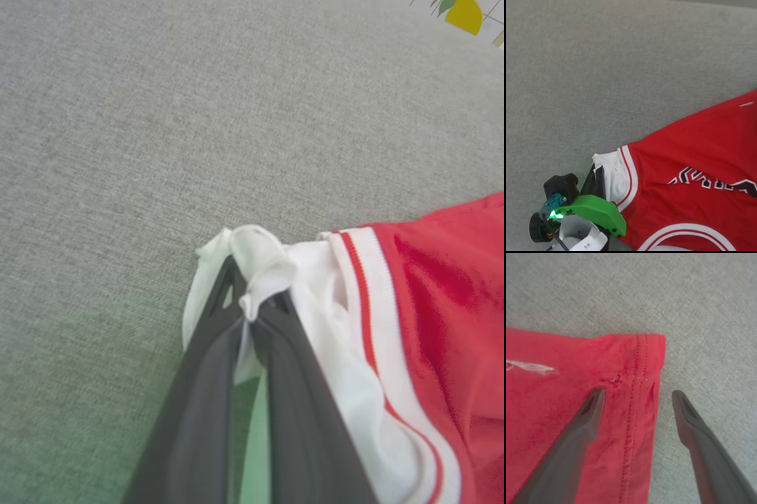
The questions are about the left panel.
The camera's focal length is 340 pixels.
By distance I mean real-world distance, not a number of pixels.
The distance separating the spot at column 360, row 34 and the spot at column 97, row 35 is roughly 164mm.
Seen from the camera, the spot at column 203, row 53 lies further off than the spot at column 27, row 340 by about 67mm.
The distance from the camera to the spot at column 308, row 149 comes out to 157mm.
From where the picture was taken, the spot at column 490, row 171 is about 186mm away.
